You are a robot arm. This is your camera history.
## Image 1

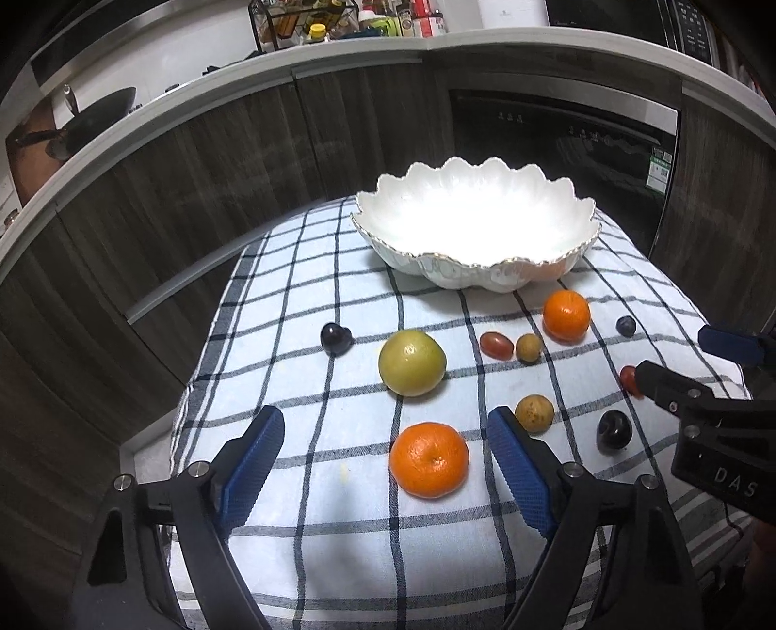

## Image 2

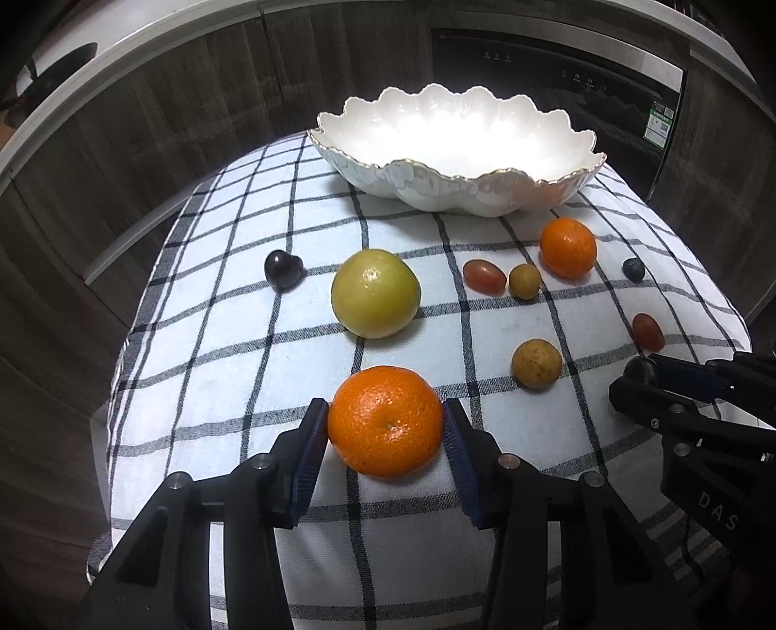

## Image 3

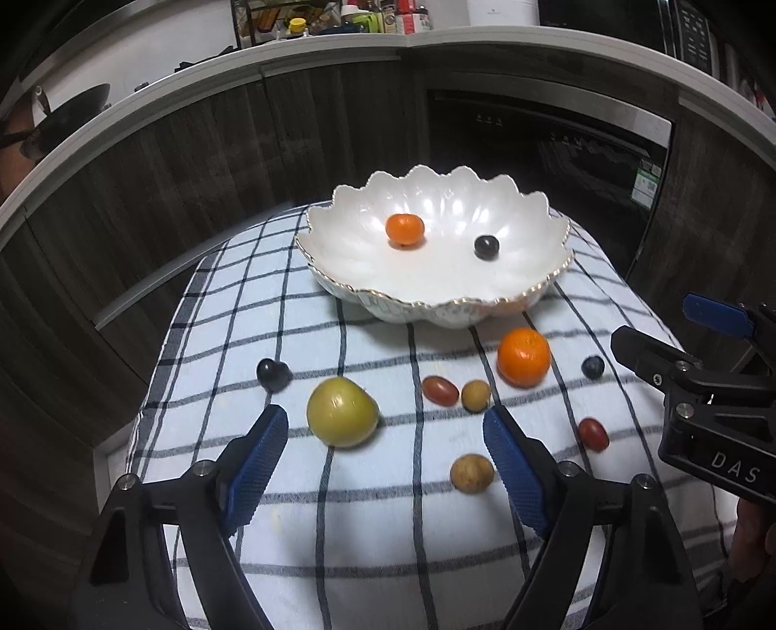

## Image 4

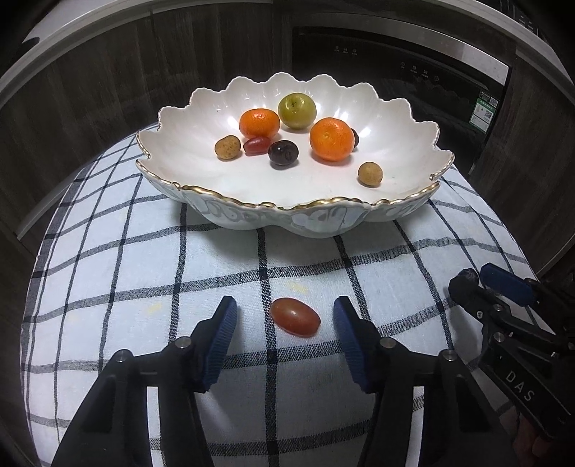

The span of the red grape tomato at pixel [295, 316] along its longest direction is three centimetres.
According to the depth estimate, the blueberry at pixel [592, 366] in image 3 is twenty-one centimetres from the camera.
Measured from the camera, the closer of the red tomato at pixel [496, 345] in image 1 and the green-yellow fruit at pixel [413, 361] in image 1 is the green-yellow fruit.
